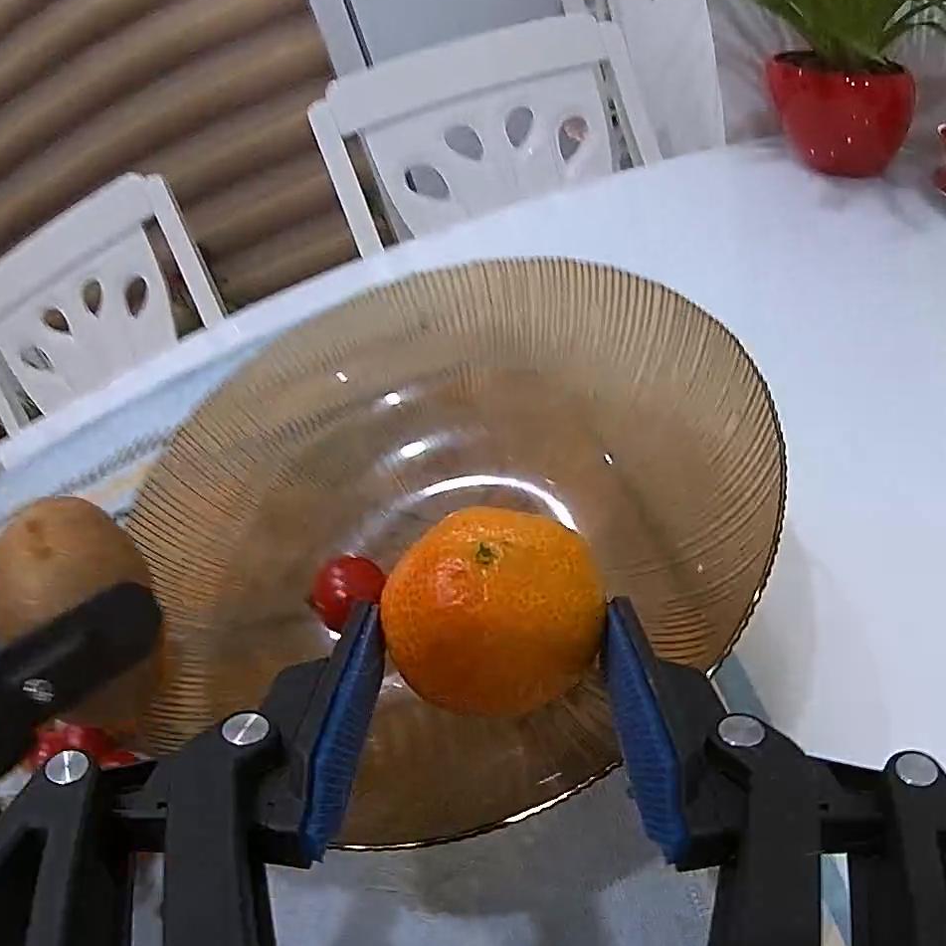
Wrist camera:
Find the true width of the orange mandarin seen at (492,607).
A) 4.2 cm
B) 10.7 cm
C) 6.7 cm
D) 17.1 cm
A

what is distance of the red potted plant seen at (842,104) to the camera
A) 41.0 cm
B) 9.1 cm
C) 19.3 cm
A

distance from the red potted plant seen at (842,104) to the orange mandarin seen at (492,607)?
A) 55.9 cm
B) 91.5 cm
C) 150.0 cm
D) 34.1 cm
A

